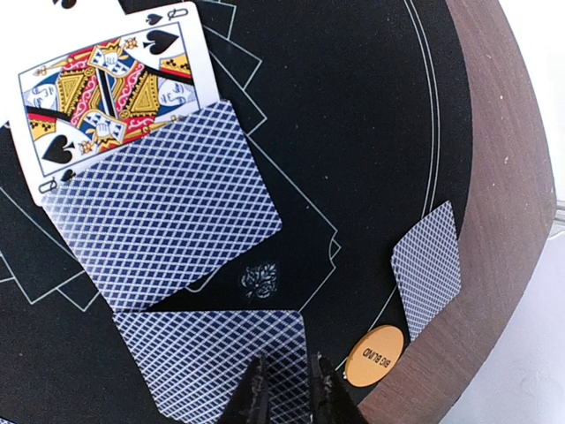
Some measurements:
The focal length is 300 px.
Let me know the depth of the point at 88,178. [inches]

About 3.8 inches

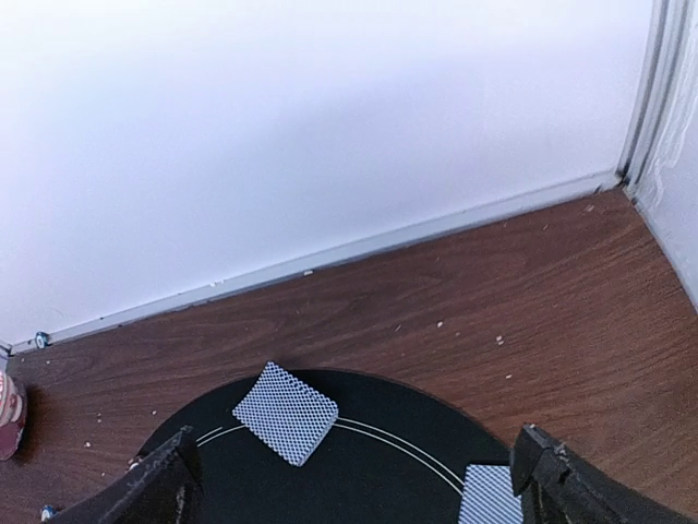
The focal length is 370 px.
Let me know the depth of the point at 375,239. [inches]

About 16.8 inches

